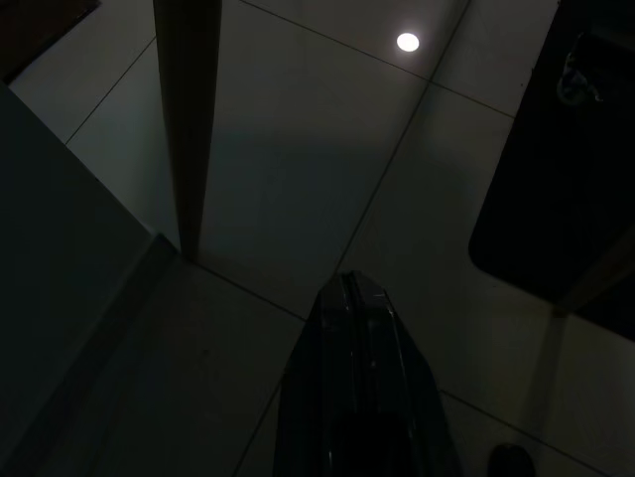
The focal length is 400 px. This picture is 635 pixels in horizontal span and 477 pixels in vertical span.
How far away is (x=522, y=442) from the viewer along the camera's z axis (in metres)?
0.651

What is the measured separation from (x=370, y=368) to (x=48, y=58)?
105.1 cm

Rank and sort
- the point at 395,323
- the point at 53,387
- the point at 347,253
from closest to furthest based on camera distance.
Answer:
the point at 395,323, the point at 53,387, the point at 347,253

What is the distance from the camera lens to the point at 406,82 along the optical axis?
2.837 ft

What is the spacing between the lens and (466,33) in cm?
89.9

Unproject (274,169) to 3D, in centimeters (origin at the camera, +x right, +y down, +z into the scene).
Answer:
(-8.8, -14.1, 80.4)

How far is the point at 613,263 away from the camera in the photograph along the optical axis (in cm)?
57.9

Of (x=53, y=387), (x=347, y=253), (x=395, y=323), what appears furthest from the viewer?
(x=347, y=253)

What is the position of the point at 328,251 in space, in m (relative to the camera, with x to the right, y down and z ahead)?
(0.021, 0.024, 0.758)

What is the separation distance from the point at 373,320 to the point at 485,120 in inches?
34.92

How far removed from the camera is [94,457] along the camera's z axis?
0.598 m

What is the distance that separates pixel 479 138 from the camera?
0.838 metres

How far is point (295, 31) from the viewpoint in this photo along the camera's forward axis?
34.80 inches

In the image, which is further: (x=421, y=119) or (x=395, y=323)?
(x=421, y=119)

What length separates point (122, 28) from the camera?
34.20 inches

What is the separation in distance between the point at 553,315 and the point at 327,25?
765 mm

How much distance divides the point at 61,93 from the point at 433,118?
31.03 inches

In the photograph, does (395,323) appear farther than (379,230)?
No

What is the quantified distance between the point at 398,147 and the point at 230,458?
65.1 centimetres

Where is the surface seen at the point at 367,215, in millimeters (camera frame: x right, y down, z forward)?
(98, -48, 787)

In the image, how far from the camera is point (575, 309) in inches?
28.31

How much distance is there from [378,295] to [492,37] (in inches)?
39.95
